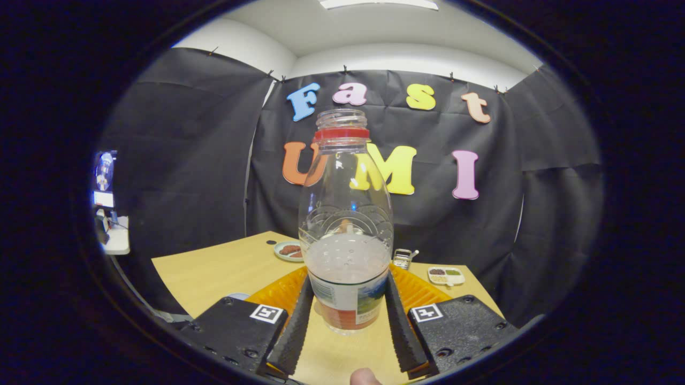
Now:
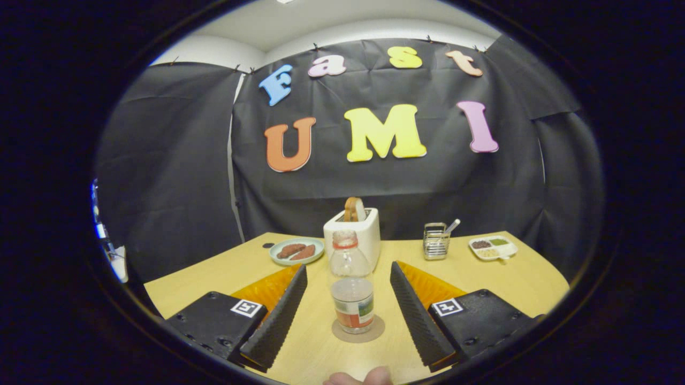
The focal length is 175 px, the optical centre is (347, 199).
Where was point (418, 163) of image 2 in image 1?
[405, 199]
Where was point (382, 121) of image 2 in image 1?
[384, 158]
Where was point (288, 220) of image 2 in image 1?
[290, 225]
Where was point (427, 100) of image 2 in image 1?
[428, 144]
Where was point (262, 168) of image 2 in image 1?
[276, 176]
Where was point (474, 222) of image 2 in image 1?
[443, 254]
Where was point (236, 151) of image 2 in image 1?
[255, 154]
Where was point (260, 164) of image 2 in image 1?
[275, 172]
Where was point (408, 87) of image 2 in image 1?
[414, 130]
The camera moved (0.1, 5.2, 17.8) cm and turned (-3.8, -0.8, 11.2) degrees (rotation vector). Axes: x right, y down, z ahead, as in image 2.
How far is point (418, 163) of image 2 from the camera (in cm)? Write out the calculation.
Match in image 1: (405, 199)
Lens distortion: too large to triangulate
Estimated depth ≈ 63.8 cm
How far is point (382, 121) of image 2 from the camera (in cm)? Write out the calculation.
Match in image 1: (384, 158)
Lens distortion: too large to triangulate
Estimated depth ≈ 68.0 cm
